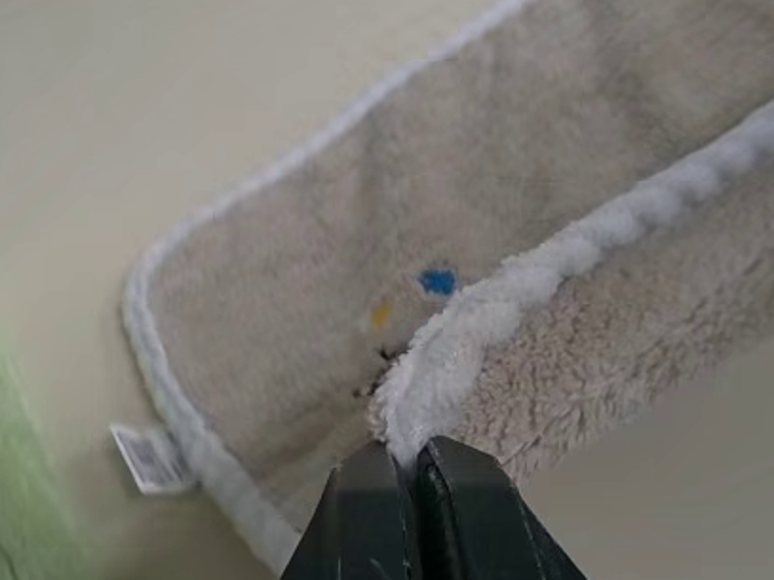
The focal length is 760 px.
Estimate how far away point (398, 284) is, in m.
0.213
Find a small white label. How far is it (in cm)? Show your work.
Location: (153, 457)
Edge pixels: (130, 467), (176, 444)
Apparent size = √((176 − 130)² + (467 − 444)²) = 51 px
Physical size ≈ 1.3 cm
Distance from the camera = focal length × physical size ÷ apparent size = 760 × 1.3 ÷ 51 = 19.4 cm
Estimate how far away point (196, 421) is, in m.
0.206
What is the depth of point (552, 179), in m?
0.219
